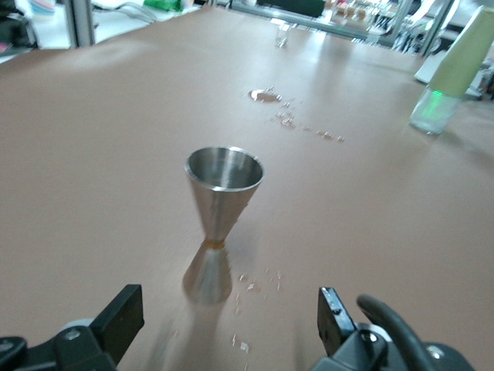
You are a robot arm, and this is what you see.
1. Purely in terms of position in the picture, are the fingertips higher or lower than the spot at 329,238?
Lower
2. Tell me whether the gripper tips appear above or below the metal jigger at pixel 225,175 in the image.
Below
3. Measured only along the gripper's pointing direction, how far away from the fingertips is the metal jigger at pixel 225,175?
Around 4.3 centimetres
